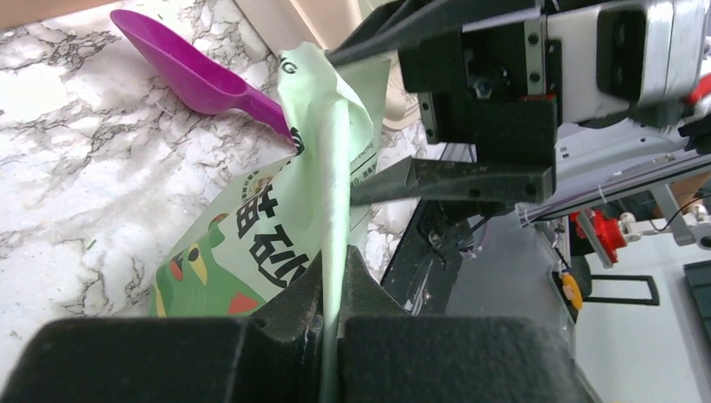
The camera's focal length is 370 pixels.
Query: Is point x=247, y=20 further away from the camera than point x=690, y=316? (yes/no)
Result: No.
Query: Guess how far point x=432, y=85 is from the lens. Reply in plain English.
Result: Point x=432, y=85 lies at roughly 24.8 centimeters from the camera.
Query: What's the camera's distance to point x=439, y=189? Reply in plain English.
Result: The camera depth at point x=439, y=189 is 23.0 centimeters.
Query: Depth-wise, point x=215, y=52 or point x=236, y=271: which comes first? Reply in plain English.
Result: When point x=215, y=52 and point x=236, y=271 are compared by distance to the camera, the closer is point x=236, y=271.
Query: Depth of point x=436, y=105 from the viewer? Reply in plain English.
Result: The image puts point x=436, y=105 at a depth of 26.3 centimeters.
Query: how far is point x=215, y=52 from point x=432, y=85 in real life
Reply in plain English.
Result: distance from point x=432, y=85 to point x=215, y=52 is roughly 28.0 centimeters
